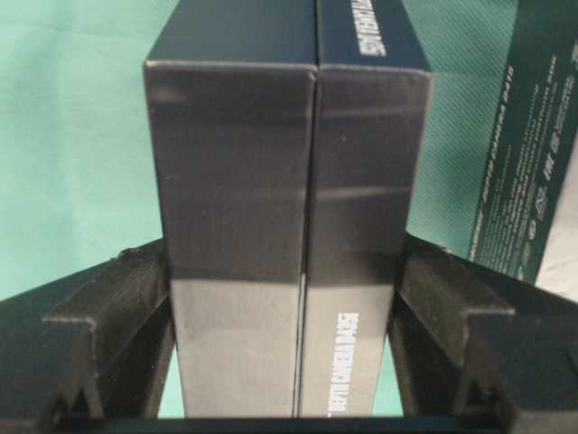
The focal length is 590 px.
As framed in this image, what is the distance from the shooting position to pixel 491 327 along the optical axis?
9.0 centimetres

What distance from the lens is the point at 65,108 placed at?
0.244m

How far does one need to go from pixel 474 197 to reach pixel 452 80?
49 mm

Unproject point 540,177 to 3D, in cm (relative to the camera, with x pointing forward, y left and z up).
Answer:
(15.4, -6.7, 1.2)

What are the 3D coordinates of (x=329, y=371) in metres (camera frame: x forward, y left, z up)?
(0.145, -0.011, -0.036)

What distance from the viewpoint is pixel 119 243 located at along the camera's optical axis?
275mm

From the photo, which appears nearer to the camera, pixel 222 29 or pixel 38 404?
pixel 38 404

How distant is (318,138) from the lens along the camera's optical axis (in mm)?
108

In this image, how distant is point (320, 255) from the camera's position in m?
0.124

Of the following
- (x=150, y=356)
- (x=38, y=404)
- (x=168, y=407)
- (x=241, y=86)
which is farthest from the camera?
(x=168, y=407)

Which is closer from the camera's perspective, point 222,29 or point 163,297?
point 222,29

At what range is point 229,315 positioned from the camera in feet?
0.438

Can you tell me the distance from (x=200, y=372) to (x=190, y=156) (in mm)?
60

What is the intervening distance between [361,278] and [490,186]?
0.347 feet

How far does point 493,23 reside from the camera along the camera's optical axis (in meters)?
0.201

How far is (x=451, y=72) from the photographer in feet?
0.695

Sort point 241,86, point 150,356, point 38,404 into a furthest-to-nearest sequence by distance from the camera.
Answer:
point 150,356 → point 241,86 → point 38,404

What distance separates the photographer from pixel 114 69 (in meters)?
0.232

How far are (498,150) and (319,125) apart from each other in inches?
4.81

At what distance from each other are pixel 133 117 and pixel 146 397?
0.142 metres

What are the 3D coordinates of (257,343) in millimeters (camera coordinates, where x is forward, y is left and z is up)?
(139, 7, -28)

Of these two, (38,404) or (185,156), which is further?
(185,156)
